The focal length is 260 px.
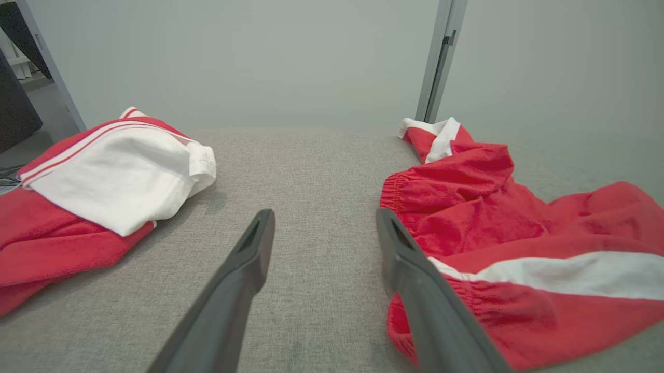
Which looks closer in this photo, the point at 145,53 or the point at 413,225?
the point at 413,225

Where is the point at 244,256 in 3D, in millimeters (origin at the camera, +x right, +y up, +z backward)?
(-27, -24, -79)

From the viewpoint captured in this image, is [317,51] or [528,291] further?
[317,51]

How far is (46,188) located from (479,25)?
80.6cm

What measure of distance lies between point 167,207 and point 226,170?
10.1cm

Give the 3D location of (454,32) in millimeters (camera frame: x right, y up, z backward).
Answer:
(298, 356, -606)

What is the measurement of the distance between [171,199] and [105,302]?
8.5 cm

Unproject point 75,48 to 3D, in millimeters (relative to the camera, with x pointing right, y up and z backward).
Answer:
(-591, 307, -559)

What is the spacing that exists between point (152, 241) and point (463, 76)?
2.469 ft

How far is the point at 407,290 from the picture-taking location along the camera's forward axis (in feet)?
0.241

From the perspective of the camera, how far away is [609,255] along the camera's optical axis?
0.171 metres

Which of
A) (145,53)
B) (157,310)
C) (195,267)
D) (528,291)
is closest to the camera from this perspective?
(528,291)

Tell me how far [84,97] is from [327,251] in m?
0.796

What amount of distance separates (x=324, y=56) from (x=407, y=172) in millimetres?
495

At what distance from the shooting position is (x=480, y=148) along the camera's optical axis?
22.0 cm

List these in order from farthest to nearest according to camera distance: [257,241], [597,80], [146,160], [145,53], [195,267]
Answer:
1. [597,80]
2. [145,53]
3. [146,160]
4. [195,267]
5. [257,241]

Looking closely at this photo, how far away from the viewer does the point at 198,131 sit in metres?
0.401

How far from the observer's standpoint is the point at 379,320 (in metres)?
0.164

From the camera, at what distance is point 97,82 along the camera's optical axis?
0.606m

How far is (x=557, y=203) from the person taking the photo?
0.740ft

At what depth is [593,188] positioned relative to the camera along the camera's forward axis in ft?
0.936

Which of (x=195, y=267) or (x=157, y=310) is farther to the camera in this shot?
(x=195, y=267)

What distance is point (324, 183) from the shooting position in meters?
0.281
